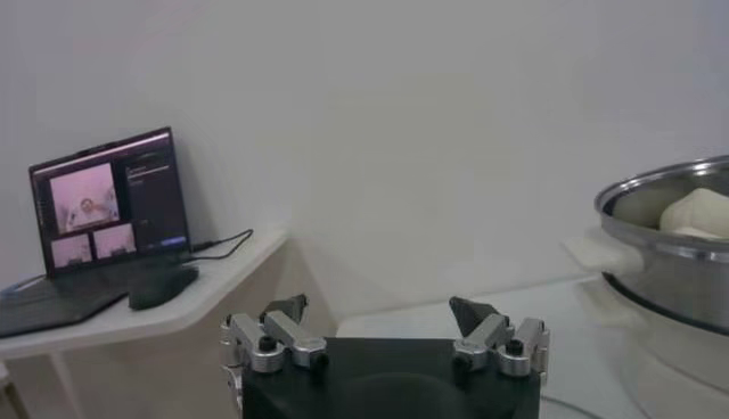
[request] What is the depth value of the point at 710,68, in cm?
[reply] 57.5 centimeters
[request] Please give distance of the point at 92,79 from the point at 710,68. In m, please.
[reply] 1.112 meters
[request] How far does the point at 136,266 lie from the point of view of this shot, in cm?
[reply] 69.4 centimeters
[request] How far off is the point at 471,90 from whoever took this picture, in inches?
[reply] 25.3 inches
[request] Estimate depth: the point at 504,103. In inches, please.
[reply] 25.1 inches
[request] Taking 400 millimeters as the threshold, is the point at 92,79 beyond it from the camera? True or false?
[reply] True
